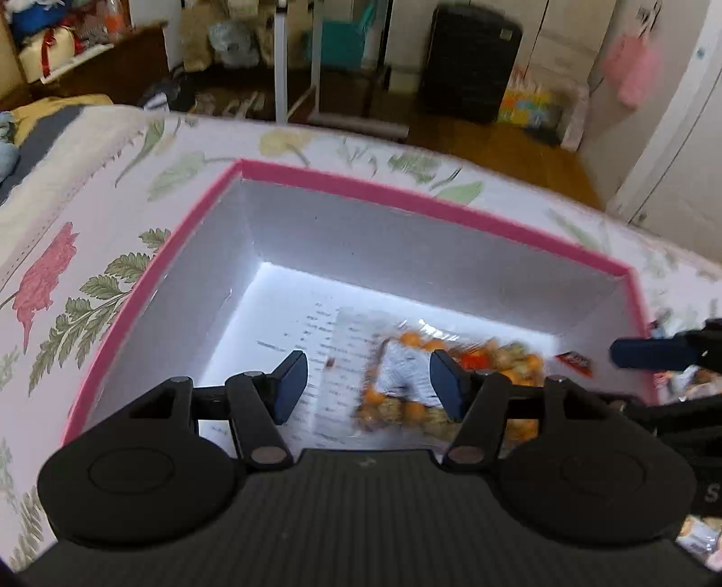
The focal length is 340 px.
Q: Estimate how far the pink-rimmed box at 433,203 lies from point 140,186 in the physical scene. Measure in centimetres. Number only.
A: 36.4
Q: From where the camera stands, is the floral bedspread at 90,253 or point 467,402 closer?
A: point 467,402
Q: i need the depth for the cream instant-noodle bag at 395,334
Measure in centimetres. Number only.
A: not found
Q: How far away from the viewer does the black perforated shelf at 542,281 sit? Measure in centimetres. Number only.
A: not found
